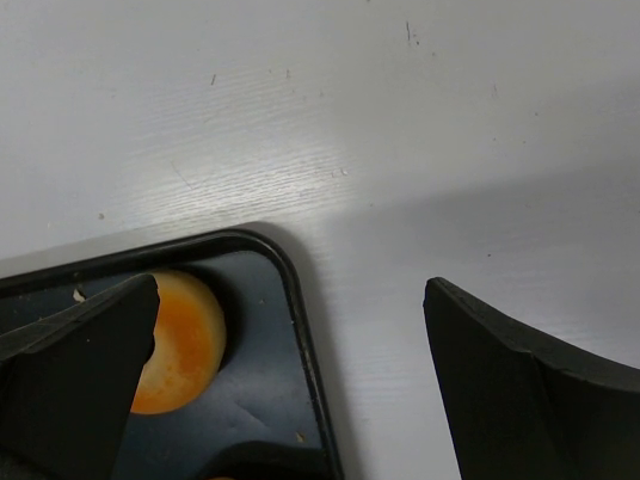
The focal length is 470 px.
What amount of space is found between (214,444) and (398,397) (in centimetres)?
12.7

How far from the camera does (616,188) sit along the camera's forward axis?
0.794 feet

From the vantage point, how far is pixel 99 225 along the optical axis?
30.6cm

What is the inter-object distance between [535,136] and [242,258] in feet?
0.58

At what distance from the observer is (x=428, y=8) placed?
246mm

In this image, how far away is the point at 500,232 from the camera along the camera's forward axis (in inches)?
10.10

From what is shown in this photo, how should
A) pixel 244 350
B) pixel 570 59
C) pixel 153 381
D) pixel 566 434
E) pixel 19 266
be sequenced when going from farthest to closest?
pixel 19 266 → pixel 244 350 → pixel 153 381 → pixel 570 59 → pixel 566 434

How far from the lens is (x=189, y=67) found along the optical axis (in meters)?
0.28

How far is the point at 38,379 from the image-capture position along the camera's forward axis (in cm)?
8.4

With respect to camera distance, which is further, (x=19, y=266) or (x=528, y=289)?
(x=19, y=266)

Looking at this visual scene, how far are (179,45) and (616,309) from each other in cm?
28.8

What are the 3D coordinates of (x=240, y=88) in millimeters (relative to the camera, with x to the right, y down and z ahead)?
(-47, -89, 273)

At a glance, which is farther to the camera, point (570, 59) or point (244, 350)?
point (244, 350)

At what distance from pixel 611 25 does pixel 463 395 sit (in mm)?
216

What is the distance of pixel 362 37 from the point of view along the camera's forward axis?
10.05 inches

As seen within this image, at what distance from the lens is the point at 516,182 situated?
25.1 centimetres

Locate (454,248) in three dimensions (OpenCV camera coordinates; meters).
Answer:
(0.075, 0.005, 0.263)

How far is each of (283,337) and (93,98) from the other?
195mm

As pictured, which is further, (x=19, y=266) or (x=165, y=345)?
(x=19, y=266)

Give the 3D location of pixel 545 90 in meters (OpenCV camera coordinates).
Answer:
(0.116, -0.077, 0.241)

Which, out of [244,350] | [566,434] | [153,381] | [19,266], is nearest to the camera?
[566,434]

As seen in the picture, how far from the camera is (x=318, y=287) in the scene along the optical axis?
0.926 ft

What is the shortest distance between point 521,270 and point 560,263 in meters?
0.02
